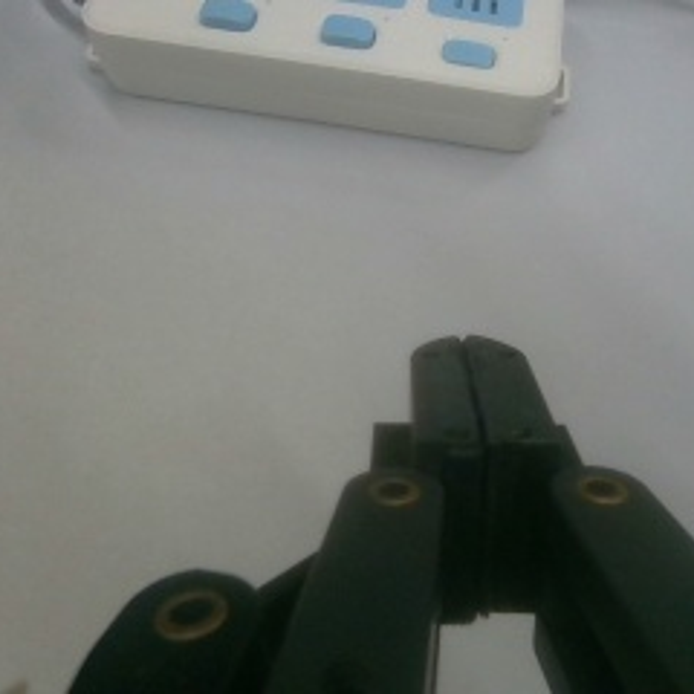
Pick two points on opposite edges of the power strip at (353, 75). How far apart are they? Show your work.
True size ≈ 16.5 cm
Opposite edges: (105, 75), (565, 75)
Size in pixels = 565 - 105 = 460 px
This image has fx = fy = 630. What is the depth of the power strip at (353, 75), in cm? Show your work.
Depth = focal length · true size / size in pixels = 630 · 16.5 / 460 = 22.6 cm
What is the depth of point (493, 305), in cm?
21.2
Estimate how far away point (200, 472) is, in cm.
18.3
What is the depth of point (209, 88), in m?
0.227
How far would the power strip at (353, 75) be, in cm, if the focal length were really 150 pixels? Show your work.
Depth = focal length · true size / size in pixels = 150 · 16.5 / 460 = 5.4 cm
